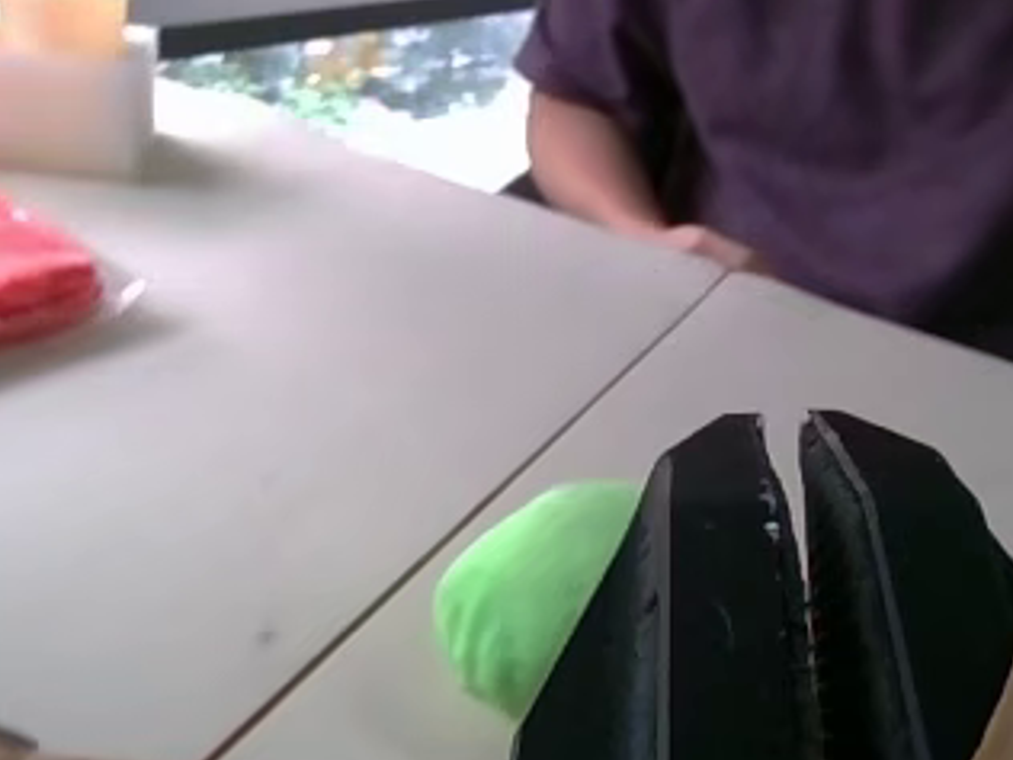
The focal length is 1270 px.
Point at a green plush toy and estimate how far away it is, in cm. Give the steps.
Location: (514, 591)
Endpoints: (463, 684), (573, 485)
Size in pixels = √((573 - 463)² + (684 - 485)²) = 227 px
Actual size ≈ 5.9 cm
Distance from the camera = focal length × actual size / size in pixels = 1270 × 5.9 / 227 = 33.0 cm
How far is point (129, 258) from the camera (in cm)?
53.7
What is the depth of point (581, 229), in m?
0.694
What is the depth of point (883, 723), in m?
0.064
